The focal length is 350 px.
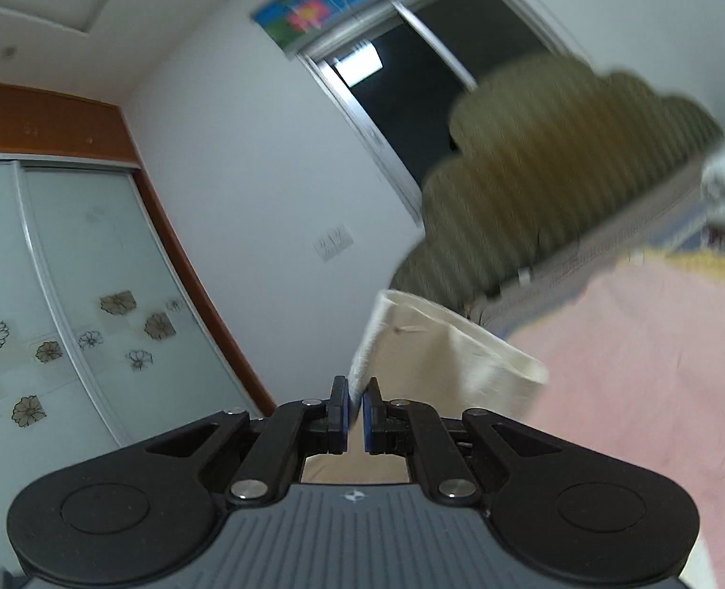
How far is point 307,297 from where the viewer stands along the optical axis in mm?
1715

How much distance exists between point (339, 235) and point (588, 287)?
1.148 m

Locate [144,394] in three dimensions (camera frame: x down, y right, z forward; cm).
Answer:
(41.0, -90.5, 121.8)

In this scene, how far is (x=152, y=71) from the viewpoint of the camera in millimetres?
1707

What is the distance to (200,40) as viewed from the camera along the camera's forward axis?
1.596 meters

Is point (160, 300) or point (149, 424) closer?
point (149, 424)

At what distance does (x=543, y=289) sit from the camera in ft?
3.535

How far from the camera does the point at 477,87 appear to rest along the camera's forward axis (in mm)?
1330

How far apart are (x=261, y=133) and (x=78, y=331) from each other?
1.280 m

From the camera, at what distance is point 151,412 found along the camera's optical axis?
3.939ft

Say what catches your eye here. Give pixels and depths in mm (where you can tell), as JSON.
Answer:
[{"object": "pants", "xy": [448, 350]}, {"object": "pink bedspread", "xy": [642, 364], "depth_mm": 370}, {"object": "glass sliding wardrobe", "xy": [65, 298]}]

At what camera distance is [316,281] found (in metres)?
1.689

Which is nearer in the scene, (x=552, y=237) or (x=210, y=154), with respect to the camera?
(x=552, y=237)

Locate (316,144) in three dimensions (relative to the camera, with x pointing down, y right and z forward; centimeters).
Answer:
(-72.8, -22.0, 158.8)

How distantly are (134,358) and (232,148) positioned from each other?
116.7 centimetres

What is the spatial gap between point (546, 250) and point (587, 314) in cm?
84.7

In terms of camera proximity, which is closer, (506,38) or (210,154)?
(506,38)

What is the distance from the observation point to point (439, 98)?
1474 millimetres
